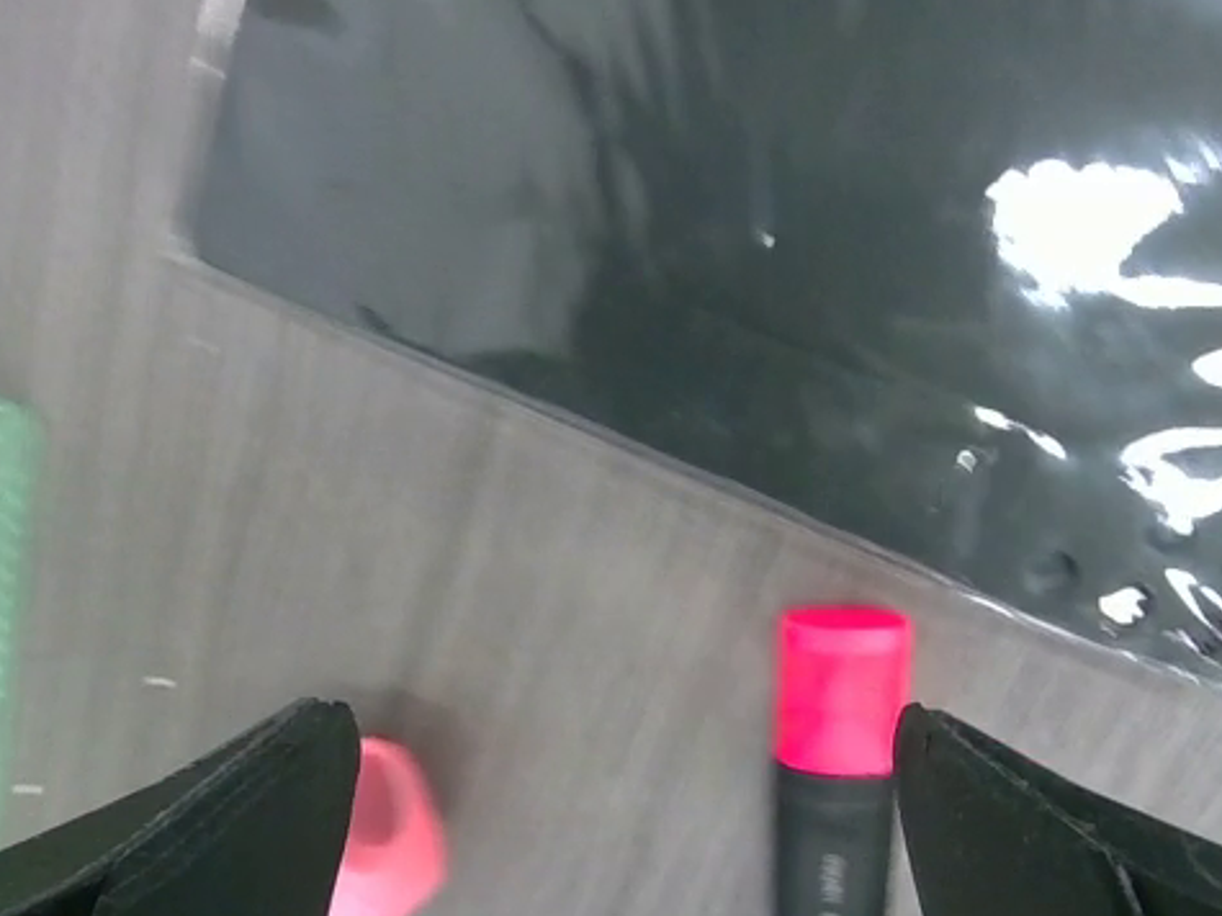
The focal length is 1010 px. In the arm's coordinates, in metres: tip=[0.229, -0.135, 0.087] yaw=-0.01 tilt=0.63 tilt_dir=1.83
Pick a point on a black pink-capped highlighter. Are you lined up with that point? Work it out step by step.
Black pink-capped highlighter: at (829, 850)
Spot straight below the gripper: (689, 592)
Offset right in the picture ≈ 0.033 m
Offset up in the picture ≈ -0.052 m
Picture right, in the arm's axes = (cos(yaw), sin(yaw)) = (cos(-0.01), sin(-0.01)) = (1.000, -0.010)
Picture up, in the arm's axes = (-sin(yaw), cos(yaw)) = (0.010, 1.000)
Move = offset right × picture right + offset up × picture up = 0.033 × (1.000, -0.010) + (-0.052) × (0.010, 1.000) = (0.032, -0.052) m
Goal = tip + move = (0.229, -0.135) + (0.032, -0.052) = (0.261, -0.187) m
Length of the move = √(0.032² + (-0.052)²) = 0.061 m
Lined up (within 0.02 m)? 0.061 ≥ 0.02, so no
